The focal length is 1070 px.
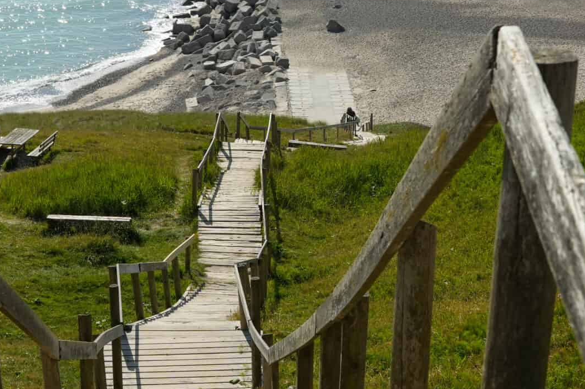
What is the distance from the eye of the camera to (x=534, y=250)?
2.51 meters

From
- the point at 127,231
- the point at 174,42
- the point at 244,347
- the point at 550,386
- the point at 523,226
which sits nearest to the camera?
the point at 523,226

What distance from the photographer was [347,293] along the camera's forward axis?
4124 mm

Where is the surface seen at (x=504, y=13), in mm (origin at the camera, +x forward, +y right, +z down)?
(47773, 9443, -8126)

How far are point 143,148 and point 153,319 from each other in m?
13.9

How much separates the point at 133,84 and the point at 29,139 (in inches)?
685

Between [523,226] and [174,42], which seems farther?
[174,42]

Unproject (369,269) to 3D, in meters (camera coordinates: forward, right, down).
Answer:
(3.72, 0.26, 0.26)

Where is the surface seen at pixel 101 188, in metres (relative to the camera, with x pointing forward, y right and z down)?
(23.27, -4.17, -0.13)

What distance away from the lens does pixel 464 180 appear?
889 inches

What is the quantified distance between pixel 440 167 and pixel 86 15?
5321cm

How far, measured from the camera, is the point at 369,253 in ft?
12.0

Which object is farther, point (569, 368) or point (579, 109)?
point (579, 109)

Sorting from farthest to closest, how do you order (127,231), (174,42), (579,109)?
(174,42)
(579,109)
(127,231)

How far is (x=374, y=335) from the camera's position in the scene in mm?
14360

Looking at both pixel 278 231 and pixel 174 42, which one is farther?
pixel 174 42

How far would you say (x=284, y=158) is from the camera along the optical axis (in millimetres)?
28541

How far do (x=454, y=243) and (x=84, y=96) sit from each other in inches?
1057

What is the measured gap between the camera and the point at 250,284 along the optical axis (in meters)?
15.5

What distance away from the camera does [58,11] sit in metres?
54.5

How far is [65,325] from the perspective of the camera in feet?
55.3

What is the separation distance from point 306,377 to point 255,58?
37.8m

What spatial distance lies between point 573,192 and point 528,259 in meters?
0.54
